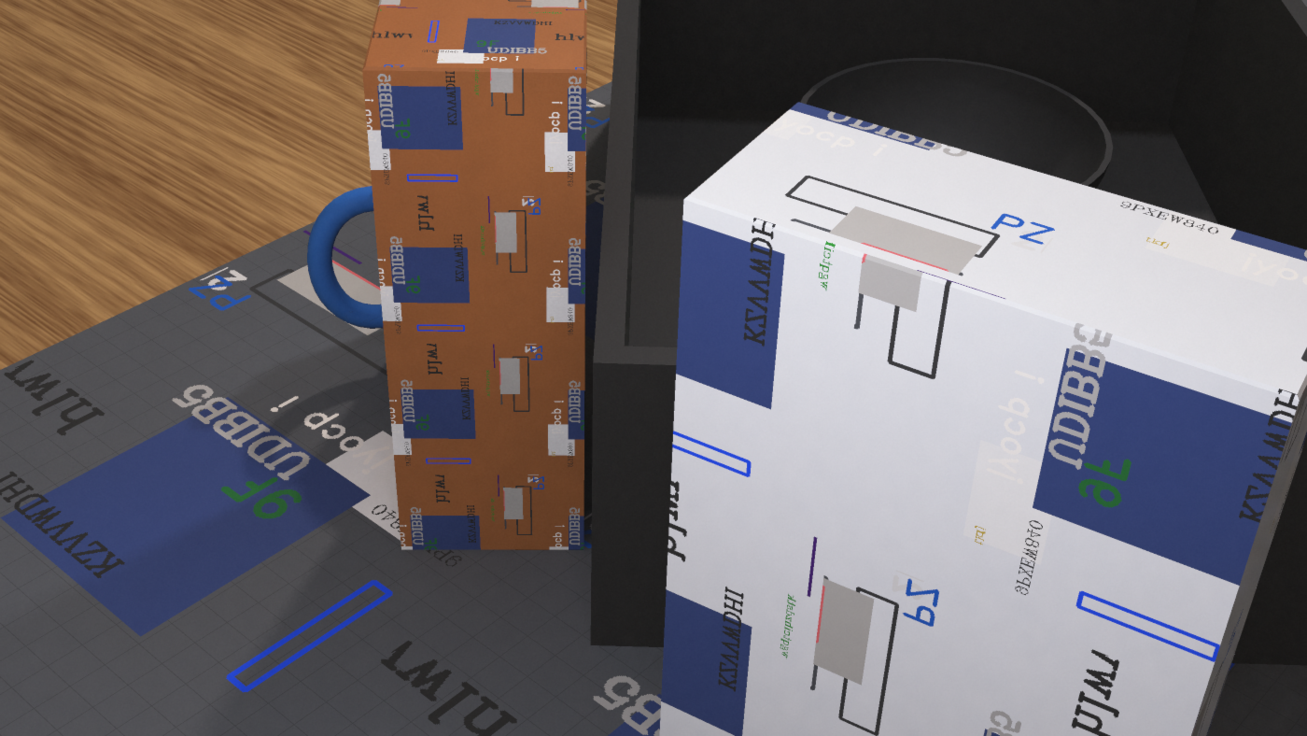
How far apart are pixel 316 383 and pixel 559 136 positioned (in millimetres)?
223

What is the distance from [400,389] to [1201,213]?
439 mm

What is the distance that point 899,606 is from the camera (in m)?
0.43

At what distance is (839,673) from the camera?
452 mm

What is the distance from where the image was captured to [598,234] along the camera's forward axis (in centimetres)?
79.0

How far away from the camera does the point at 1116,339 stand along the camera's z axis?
0.35 metres

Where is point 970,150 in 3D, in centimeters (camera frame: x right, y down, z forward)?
(16.0, -10.9, 84.5)

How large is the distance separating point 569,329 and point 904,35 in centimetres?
38.0

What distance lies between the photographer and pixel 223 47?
7.627ft

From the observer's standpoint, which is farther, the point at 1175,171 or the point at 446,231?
the point at 1175,171

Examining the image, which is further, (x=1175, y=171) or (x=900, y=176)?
(x=1175, y=171)

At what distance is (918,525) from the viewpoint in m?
0.41

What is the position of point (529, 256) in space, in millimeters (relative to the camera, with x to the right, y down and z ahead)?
(-40, -36, 538)

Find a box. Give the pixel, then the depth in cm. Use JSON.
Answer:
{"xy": [483, 265], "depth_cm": 53.9}

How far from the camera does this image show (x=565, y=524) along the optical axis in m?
0.61

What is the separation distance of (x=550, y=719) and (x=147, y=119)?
1.77 metres

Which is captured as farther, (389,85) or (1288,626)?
(1288,626)

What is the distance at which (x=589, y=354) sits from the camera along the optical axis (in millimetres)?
713
